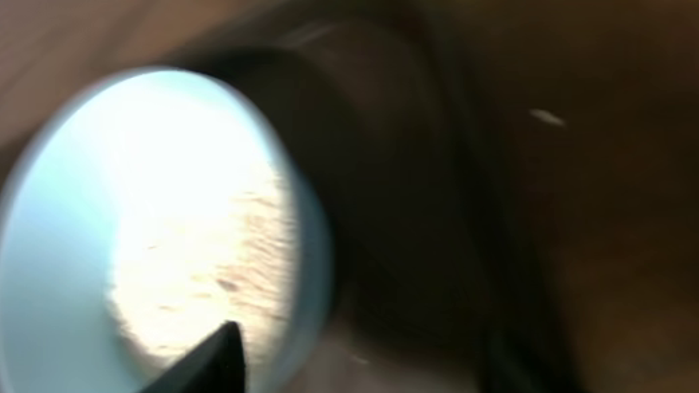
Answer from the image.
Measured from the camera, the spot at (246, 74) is 18.9 cm away.
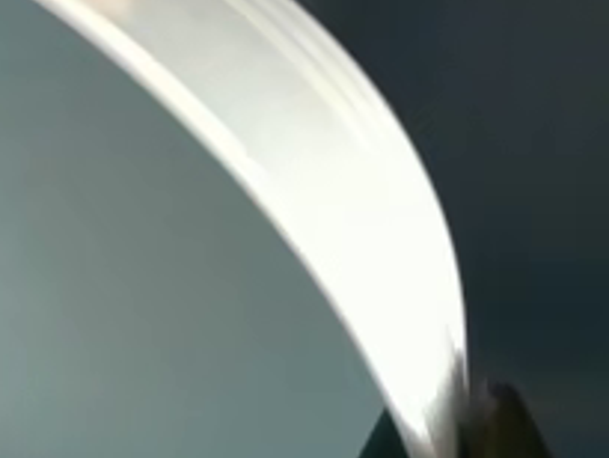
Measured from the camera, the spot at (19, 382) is 14.6 cm away.
